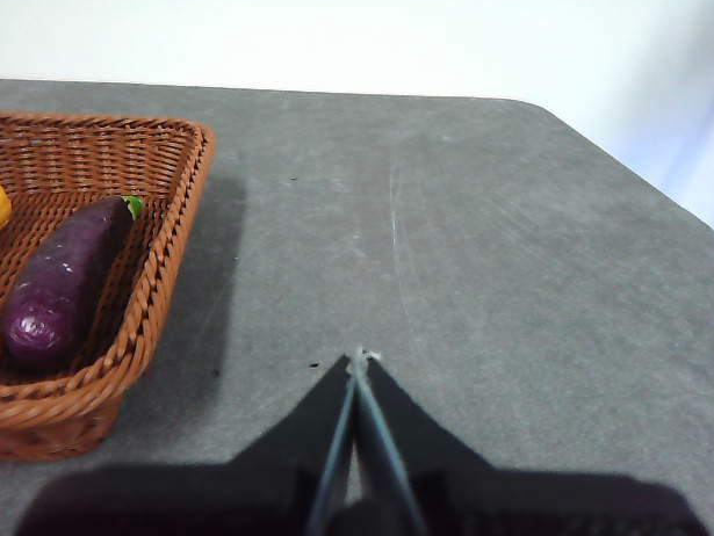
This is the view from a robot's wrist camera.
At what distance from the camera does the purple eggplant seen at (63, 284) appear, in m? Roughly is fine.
0.25 meters
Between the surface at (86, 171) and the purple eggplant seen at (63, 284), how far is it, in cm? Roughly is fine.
18 centimeters
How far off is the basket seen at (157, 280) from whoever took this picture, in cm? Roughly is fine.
24 centimeters
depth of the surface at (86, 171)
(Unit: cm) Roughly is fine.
40 centimeters
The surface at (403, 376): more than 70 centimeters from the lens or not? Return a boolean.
false
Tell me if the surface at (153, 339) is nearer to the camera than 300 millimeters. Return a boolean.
true
